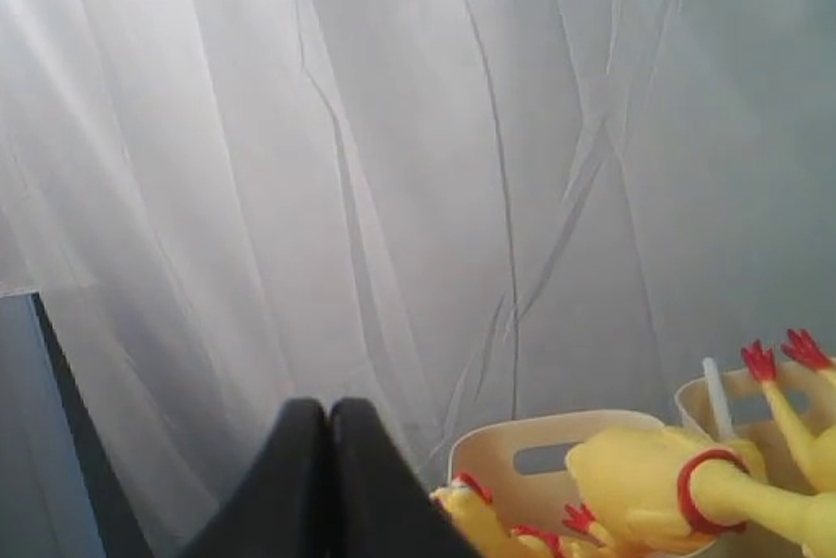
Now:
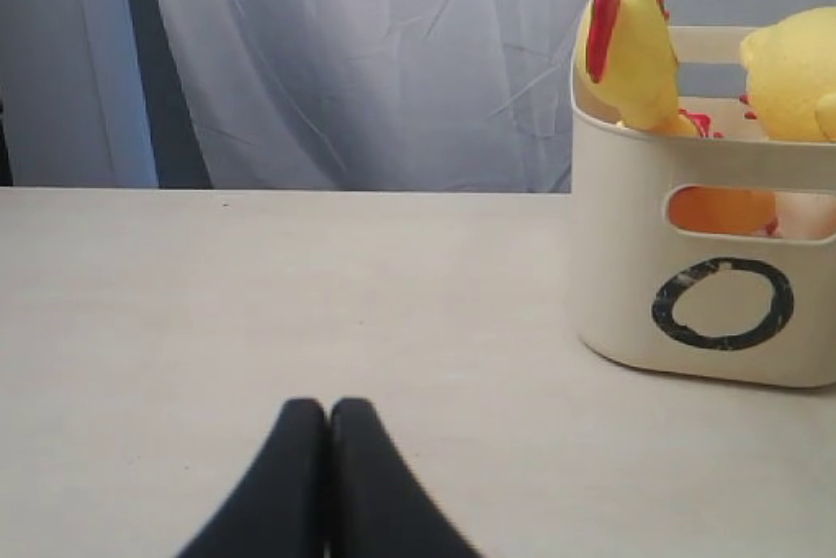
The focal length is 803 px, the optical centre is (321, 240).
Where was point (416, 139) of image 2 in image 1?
hidden
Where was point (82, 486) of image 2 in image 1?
out of view
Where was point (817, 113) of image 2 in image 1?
[628, 525]
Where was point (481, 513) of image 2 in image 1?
out of view
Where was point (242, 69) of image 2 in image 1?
[182, 479]
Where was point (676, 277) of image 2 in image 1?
out of view
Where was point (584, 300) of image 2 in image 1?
out of view
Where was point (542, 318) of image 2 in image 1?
out of view
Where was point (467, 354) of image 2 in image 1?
out of view
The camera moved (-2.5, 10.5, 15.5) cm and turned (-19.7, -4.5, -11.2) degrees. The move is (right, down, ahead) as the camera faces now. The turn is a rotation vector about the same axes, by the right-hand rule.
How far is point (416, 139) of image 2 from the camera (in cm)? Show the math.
Match in image 1: hidden, so can't triangulate
Estimated depth ≈ 87.1 cm
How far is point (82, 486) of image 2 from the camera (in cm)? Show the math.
Match in image 1: out of view, so can't triangulate
Estimated depth ≈ 40.0 cm
